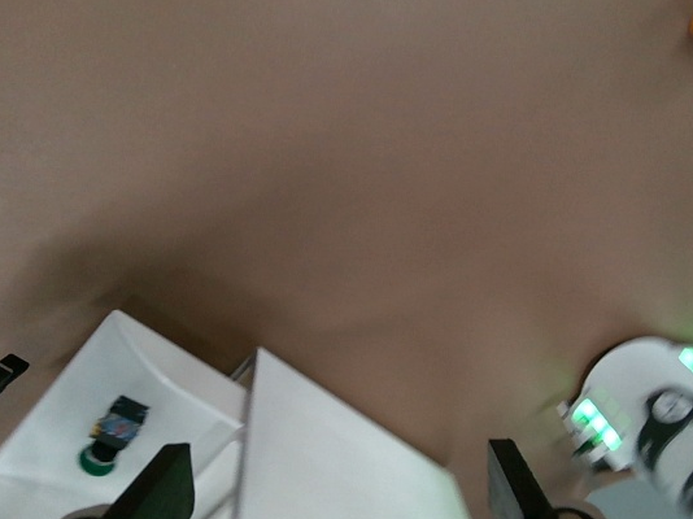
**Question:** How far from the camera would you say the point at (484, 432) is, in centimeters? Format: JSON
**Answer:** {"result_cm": 70}

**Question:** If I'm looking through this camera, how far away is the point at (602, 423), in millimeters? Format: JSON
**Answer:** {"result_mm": 629}

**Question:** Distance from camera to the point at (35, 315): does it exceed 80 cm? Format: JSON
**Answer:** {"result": false}

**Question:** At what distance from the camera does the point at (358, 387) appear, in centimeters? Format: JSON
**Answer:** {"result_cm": 65}

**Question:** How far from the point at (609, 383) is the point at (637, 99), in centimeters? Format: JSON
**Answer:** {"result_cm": 35}

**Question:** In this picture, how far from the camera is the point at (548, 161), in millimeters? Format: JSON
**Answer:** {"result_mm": 545}

